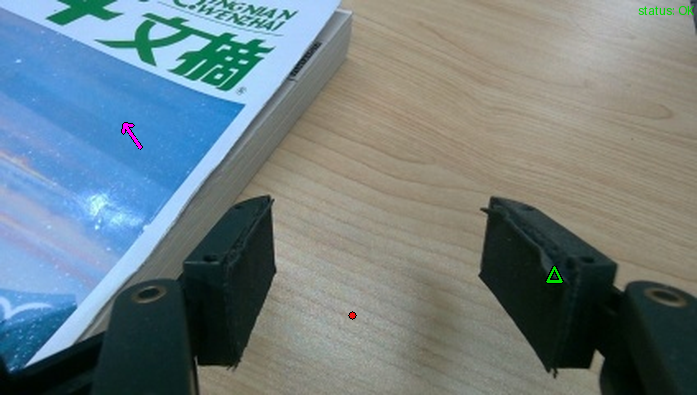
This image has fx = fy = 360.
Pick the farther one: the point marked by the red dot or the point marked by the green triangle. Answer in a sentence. In this photo, of the point marked by the red dot and the point marked by the green triangle, the more distant one is the point marked by the red dot.
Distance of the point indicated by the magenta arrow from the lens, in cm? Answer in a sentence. Measured from the camera, the point indicated by the magenta arrow is 12 cm away.
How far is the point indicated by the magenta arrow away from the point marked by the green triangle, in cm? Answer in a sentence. From the point indicated by the magenta arrow to the point marked by the green triangle it is 13 cm.
